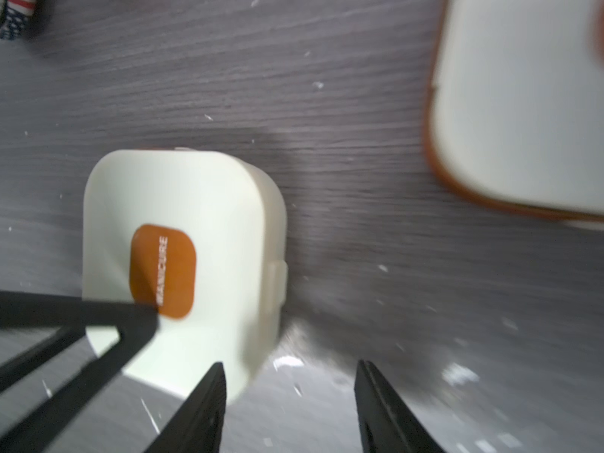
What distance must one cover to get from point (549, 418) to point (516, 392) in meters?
0.013

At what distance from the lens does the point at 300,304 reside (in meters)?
0.125

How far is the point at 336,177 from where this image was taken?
11.5 cm

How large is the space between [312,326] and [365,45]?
120 millimetres

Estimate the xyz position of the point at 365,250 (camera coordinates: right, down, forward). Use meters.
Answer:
(0.028, 0.010, 0.113)

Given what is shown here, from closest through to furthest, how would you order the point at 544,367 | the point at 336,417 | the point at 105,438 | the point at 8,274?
the point at 544,367, the point at 336,417, the point at 105,438, the point at 8,274

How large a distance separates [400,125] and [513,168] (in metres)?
0.044

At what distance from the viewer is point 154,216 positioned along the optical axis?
11.3cm

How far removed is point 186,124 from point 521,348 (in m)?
0.180

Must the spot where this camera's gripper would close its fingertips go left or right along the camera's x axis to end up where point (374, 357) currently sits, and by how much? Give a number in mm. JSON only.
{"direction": "right", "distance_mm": 32}

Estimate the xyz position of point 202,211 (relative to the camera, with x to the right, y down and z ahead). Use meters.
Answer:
(-0.041, -0.006, 0.104)

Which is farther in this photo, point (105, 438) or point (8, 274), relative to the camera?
point (8, 274)

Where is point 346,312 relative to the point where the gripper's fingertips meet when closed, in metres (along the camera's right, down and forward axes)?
(0.020, -0.014, 0.022)

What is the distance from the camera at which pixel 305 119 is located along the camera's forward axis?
0.118 m

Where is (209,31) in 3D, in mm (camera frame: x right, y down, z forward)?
(-48, -94, 132)

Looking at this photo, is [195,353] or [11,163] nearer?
[195,353]

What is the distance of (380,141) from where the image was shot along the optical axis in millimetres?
108

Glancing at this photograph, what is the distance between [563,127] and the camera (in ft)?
0.226

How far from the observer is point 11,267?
8.02 inches

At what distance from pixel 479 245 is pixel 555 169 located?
3.6 centimetres

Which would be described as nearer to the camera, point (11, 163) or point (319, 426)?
point (319, 426)

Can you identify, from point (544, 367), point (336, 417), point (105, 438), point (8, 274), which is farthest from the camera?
point (8, 274)

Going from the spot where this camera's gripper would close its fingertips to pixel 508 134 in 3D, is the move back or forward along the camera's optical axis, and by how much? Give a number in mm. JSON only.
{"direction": "back", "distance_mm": 21}

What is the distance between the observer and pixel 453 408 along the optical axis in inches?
4.12

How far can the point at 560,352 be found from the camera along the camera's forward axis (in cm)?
9.2

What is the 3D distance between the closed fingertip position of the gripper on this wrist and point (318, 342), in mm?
29

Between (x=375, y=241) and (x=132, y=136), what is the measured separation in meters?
0.152
